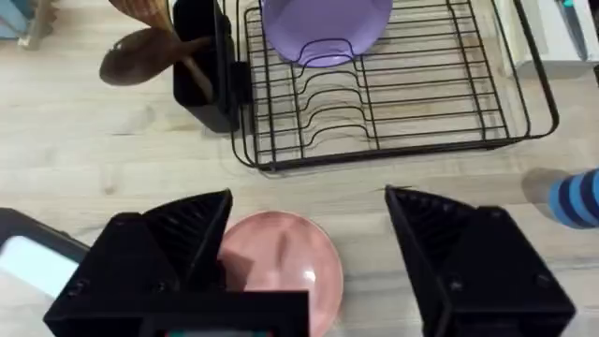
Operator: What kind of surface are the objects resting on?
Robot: They are resting on a light wood-look surface.
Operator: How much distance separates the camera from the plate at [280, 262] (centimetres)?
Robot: 45.2 cm
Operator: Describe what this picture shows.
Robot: A gripper hovers over a pink plate on a light wooden surface, near a black dish rack that holds a purple dish and has a utensil cup with wooden utensils at its side.
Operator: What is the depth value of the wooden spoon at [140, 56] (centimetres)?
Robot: 29.4 cm
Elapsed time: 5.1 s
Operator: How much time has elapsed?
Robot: The elapsed time is 5.1 s.
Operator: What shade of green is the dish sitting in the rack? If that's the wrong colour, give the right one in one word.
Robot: Purple
